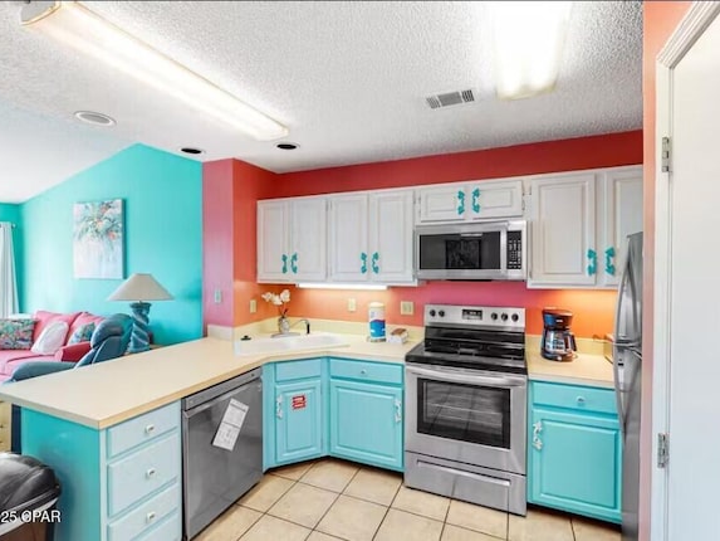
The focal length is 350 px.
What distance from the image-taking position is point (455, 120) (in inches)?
85.4

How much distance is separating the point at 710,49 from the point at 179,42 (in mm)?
1728

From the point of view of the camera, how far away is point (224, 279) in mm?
3001

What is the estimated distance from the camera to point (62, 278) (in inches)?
179

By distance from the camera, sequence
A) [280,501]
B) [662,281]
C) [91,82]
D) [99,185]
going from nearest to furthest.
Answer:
[662,281] → [91,82] → [280,501] → [99,185]

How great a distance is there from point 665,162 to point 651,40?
404mm

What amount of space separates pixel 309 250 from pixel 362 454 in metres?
1.62

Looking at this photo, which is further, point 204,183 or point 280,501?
point 204,183

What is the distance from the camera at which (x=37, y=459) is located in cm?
163

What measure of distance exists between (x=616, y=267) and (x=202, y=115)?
2.66 meters

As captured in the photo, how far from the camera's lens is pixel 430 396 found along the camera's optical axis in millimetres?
2272

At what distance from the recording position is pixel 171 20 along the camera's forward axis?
1.30m

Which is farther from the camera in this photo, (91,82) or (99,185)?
(99,185)

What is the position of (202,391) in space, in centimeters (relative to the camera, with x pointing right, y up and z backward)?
(-87, -67, -196)

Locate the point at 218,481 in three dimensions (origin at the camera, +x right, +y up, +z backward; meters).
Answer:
(-0.82, -1.23, -2.06)

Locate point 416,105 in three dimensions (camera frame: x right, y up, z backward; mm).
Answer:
(324, 938, -1964)

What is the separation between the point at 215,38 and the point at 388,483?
270 centimetres

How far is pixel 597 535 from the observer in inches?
75.2

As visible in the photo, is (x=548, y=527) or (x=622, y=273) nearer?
(x=622, y=273)

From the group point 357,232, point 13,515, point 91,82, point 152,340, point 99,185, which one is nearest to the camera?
point 13,515

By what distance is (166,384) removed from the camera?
1.88m

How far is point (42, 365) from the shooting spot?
2488mm

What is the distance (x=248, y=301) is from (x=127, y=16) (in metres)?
2.18
